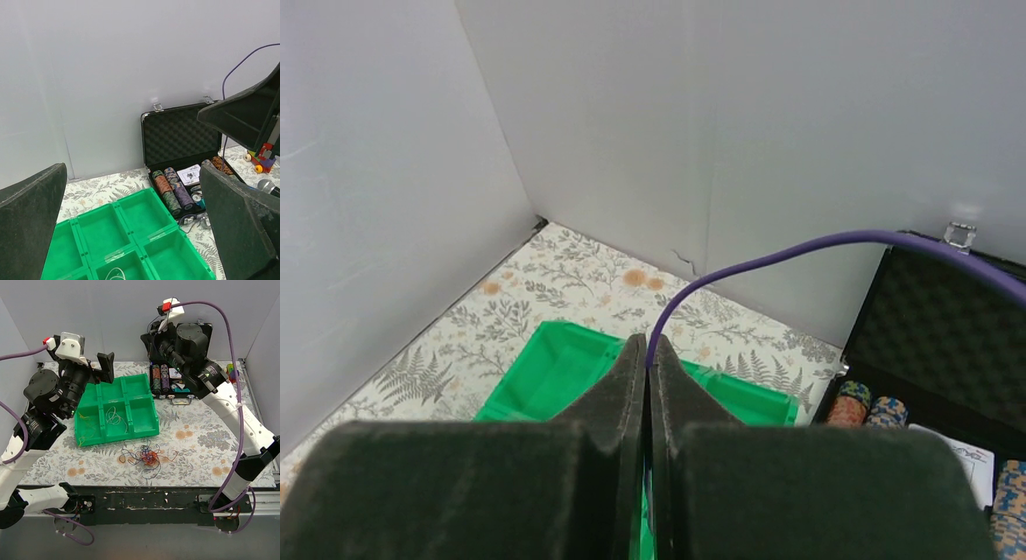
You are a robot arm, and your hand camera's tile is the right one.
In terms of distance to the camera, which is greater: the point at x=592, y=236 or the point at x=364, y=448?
The point at x=592, y=236
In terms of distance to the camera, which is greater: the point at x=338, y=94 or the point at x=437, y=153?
The point at x=437, y=153
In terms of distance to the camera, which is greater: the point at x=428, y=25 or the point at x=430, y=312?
The point at x=430, y=312
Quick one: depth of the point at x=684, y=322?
Approx. 73.3 cm
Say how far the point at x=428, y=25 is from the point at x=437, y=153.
Approx. 18.0 cm
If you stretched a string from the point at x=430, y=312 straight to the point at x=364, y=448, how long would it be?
Approx. 88.7 cm
